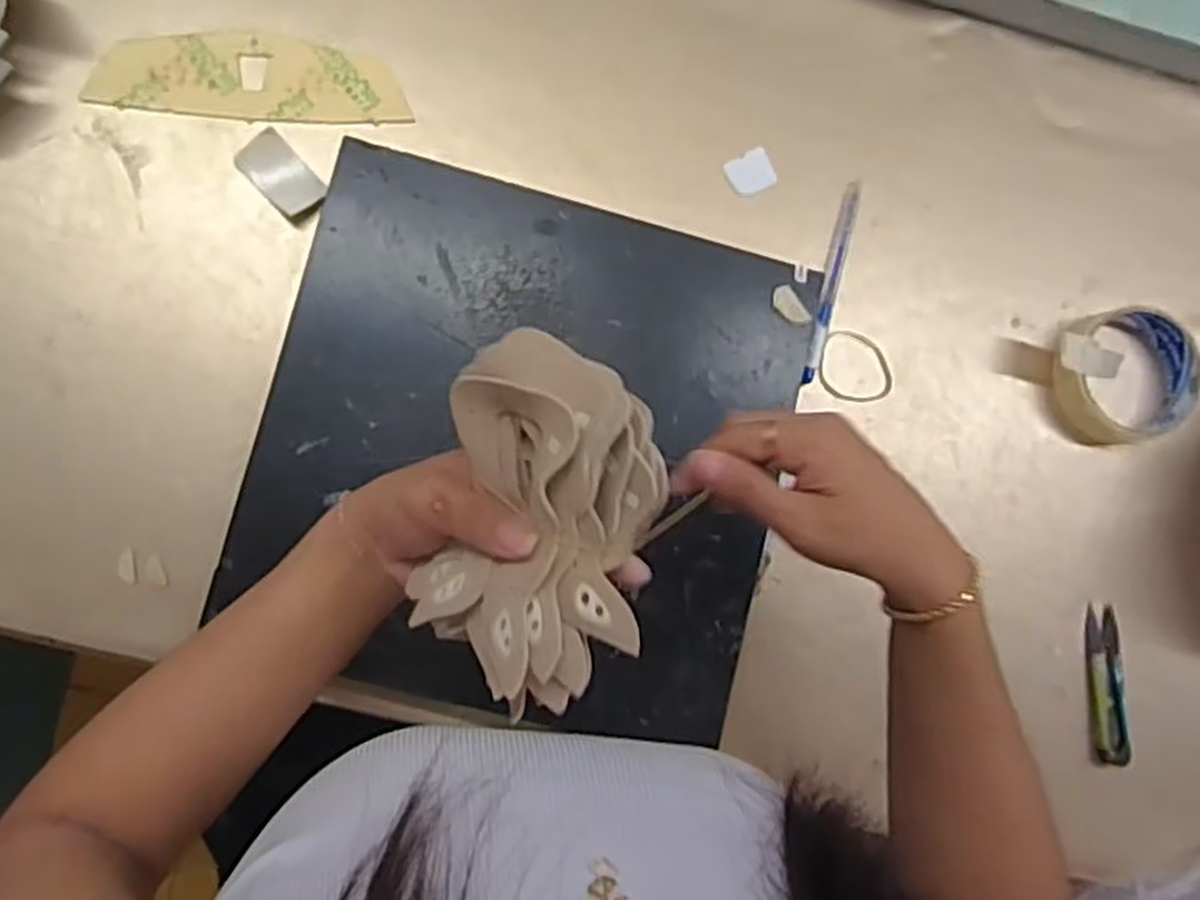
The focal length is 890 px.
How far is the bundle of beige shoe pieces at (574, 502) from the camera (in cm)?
35.4
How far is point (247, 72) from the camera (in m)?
0.54
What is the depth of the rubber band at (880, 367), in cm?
56.6
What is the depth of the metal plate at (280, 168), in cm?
53.9
